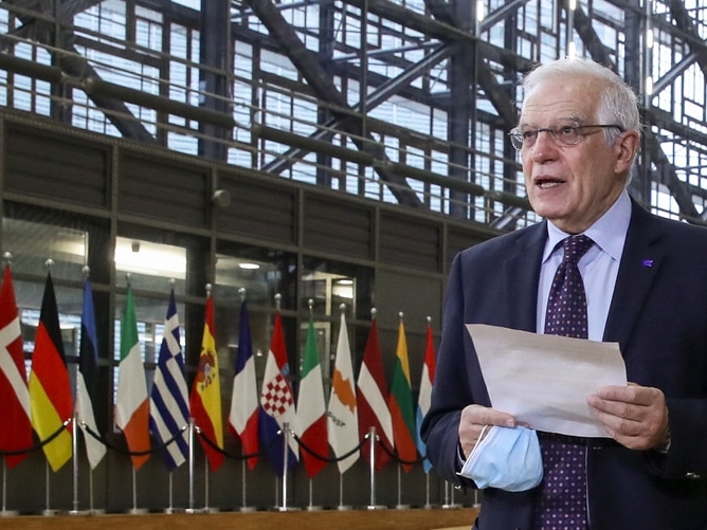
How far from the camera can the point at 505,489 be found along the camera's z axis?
2.26 metres

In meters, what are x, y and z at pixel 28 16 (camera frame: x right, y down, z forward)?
(-2.53, -1.93, 10.98)

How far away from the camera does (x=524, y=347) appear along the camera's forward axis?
7.08 ft

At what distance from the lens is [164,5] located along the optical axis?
40.8ft

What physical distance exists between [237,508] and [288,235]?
2.60 meters

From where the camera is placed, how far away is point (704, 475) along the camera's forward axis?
2.26 meters

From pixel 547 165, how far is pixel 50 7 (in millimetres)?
9388

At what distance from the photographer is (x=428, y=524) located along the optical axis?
12986 millimetres

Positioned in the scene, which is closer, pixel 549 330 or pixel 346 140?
pixel 549 330

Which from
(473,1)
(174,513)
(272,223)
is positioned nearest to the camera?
(174,513)

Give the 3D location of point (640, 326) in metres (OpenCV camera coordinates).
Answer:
(0.47, 0.10, 2.30)

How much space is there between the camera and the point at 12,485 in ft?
33.6

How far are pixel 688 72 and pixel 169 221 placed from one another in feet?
33.1

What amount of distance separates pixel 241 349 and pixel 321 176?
2555 millimetres

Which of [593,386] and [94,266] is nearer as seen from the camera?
[593,386]

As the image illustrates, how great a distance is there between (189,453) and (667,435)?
30.1ft

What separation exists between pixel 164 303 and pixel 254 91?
2487mm

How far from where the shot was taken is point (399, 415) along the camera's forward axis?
1302cm

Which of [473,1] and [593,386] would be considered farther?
[473,1]

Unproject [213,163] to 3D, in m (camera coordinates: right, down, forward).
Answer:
(-1.22, -0.88, 12.24)

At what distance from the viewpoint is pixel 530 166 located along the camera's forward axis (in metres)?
2.40

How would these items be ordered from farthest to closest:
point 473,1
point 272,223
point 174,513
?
1. point 473,1
2. point 272,223
3. point 174,513

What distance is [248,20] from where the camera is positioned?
1304 cm
